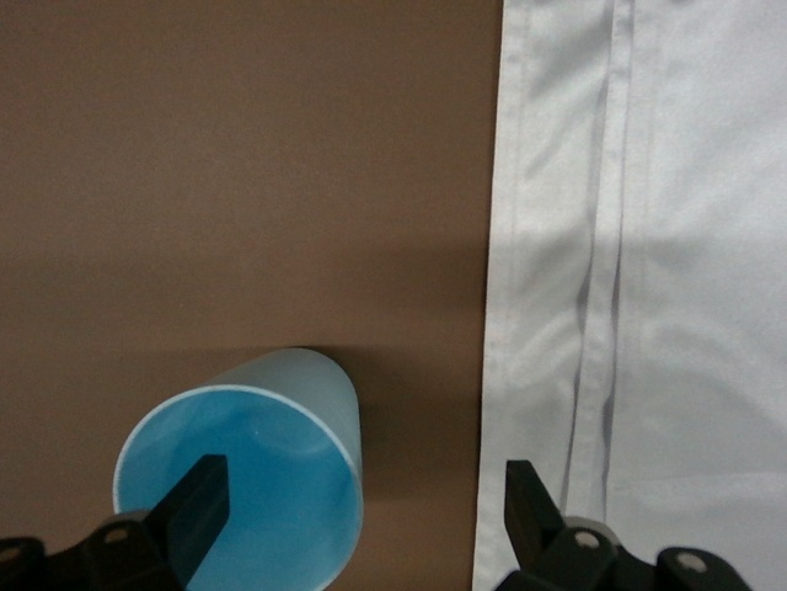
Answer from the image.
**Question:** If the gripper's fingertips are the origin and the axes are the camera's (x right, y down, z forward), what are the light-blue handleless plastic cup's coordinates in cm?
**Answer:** -4.5, -0.9, 6.1

